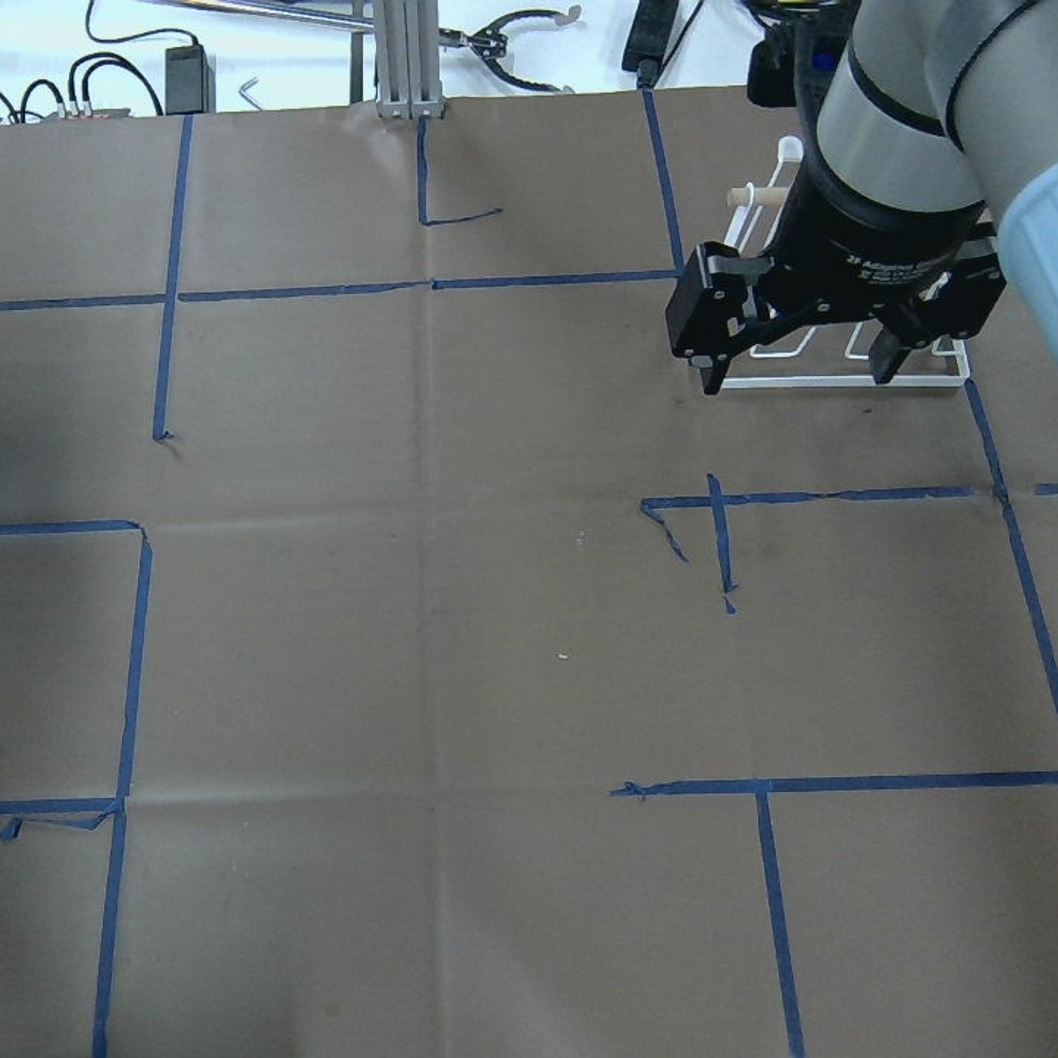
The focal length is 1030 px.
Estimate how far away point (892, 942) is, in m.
0.727
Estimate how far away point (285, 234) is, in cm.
102.3
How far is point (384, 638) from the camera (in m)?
0.838
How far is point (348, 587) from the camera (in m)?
0.862
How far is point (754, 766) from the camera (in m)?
0.782
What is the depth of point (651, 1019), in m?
0.715
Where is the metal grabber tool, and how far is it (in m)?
(490, 41), 1.206 m
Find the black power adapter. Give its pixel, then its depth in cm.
(188, 71), 121.7 cm
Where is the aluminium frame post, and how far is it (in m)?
(409, 85), 1.032 m
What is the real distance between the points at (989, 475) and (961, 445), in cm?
3.3
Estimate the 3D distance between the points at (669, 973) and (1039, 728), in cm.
34.4
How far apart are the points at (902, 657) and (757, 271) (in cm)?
46.0
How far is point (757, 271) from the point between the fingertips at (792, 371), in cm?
10.8
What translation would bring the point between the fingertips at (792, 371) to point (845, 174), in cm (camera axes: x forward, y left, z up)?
-17.0, 4.4, 5.0
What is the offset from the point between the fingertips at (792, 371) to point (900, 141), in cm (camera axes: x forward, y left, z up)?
-19.8, 3.6, 5.2
